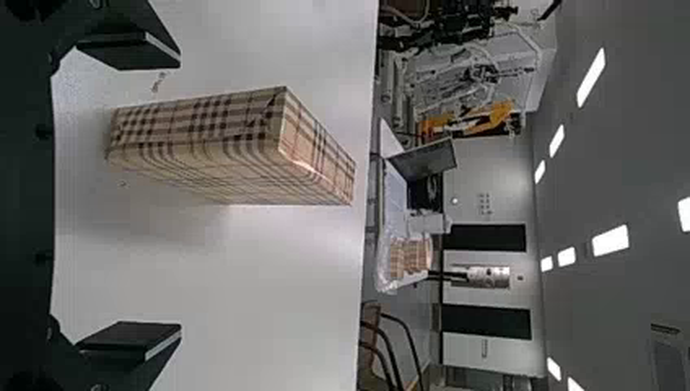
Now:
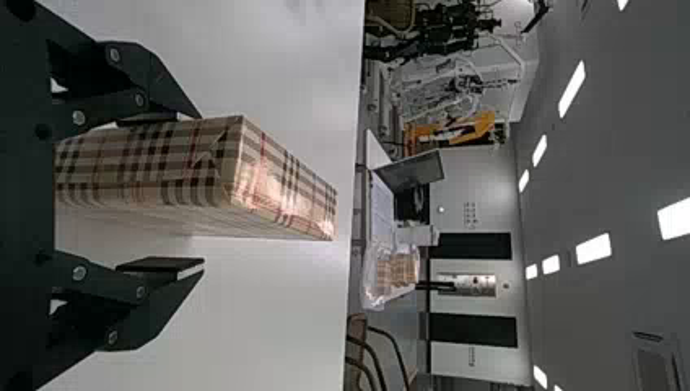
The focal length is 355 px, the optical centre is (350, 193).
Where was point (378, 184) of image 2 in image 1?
[391, 173]
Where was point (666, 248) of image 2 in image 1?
[685, 240]
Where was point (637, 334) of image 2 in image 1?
[654, 327]
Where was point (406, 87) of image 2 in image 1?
[420, 77]
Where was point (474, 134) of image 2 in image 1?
[489, 124]
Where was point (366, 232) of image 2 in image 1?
[380, 218]
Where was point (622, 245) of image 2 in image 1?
[641, 237]
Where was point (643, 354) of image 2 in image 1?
[661, 347]
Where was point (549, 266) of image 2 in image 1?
[564, 258]
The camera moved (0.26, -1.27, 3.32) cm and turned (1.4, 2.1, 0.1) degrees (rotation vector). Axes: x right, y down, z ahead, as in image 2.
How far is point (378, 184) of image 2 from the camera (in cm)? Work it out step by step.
Same point in image 1: (391, 173)
Lens distortion: small
Without the rotation = (391, 173) rotated by (-1.4, -2.1, -0.1) degrees = (378, 182)
Parallax in y = 182 - 184 = -2 px, too small to triangulate
Estimated depth ≈ 127.3 cm
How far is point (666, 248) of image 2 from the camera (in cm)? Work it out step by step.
Same point in image 1: (685, 240)
Lens distortion: small
Without the rotation = (685, 240) rotated by (-1.4, -2.1, -0.1) degrees = (662, 247)
Parallax in x = 662 - 666 = -4 px, too small to triangulate
Estimated depth ≈ 306.9 cm
